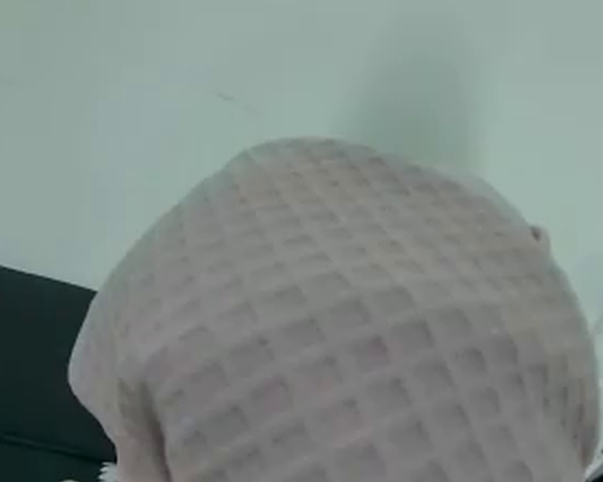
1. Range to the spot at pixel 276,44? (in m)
Around 0.513 metres
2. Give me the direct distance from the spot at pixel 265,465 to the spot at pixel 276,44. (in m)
Around 0.573 metres
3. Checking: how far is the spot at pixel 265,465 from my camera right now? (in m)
Around 0.058 metres
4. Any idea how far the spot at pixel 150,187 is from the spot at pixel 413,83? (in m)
Around 0.460 metres
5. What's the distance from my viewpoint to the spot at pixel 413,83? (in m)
Around 0.557 metres
